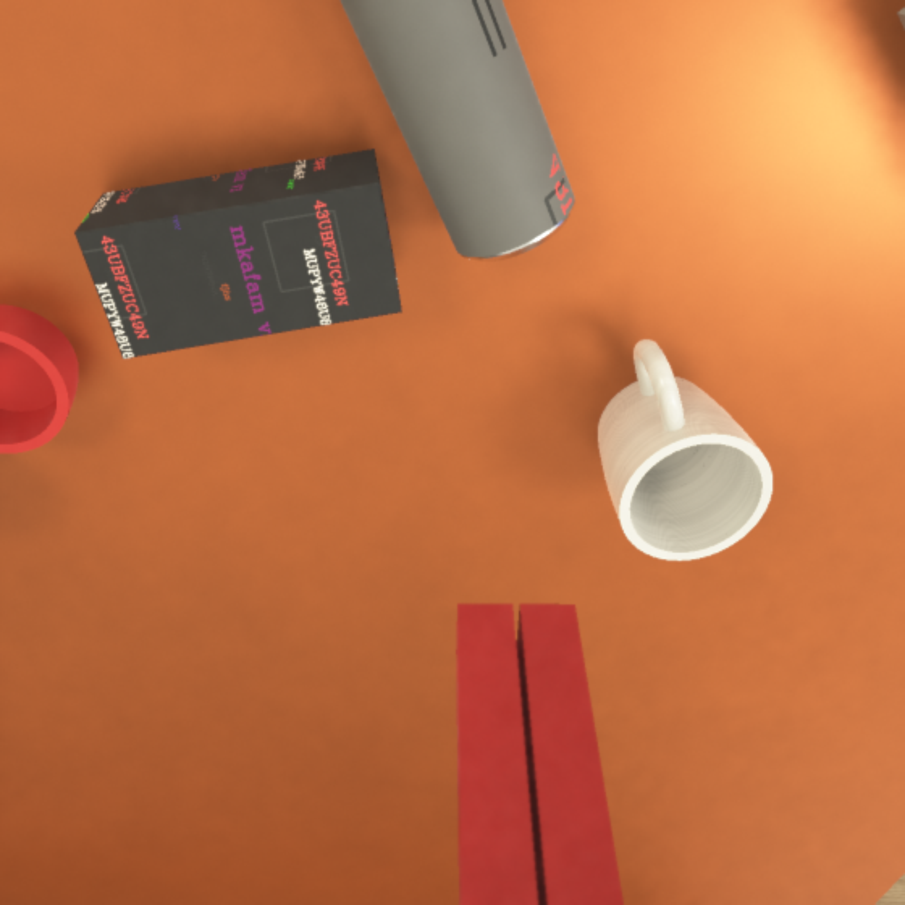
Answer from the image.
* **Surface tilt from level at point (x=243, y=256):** 0 deg
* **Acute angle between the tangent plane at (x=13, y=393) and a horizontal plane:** 0 deg
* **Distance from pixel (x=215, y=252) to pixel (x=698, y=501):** 26 cm
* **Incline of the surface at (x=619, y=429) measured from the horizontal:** 84 deg
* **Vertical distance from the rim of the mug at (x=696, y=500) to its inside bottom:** 6 cm
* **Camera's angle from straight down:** 34 deg
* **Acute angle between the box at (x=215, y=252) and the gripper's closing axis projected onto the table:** 8 deg
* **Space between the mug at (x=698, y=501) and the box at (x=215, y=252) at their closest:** 11 cm
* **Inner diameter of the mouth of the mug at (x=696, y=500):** 6 cm
